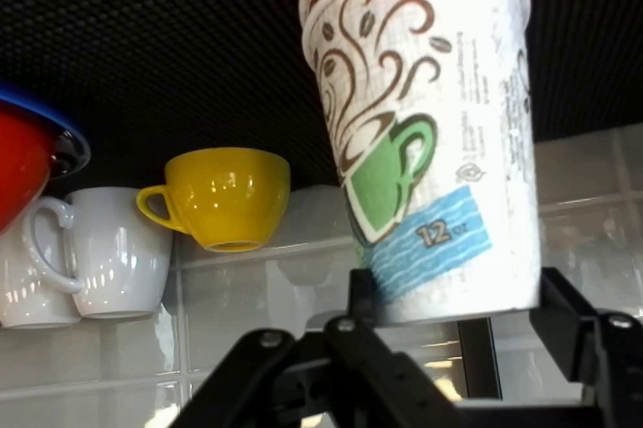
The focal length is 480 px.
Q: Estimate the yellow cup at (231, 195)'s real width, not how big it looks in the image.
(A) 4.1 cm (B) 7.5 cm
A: B
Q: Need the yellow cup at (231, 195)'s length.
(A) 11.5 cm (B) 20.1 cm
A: A
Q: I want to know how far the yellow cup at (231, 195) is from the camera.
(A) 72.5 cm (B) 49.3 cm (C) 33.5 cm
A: C
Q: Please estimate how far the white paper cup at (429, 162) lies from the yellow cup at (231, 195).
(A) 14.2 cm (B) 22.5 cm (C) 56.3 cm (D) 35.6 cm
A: B
